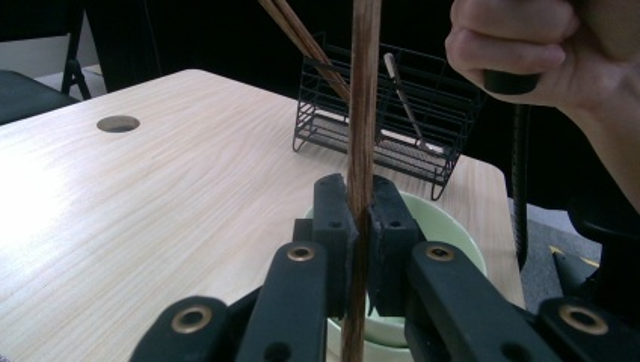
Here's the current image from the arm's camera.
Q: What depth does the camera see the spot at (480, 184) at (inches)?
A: 18.7
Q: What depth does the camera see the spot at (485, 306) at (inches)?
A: 2.2
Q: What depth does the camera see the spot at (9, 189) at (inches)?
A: 12.1
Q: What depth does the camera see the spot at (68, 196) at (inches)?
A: 12.3
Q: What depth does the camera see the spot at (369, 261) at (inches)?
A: 3.4
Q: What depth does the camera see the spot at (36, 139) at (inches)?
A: 14.8
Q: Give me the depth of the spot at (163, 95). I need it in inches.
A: 20.6
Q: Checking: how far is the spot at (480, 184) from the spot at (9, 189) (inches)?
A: 21.8
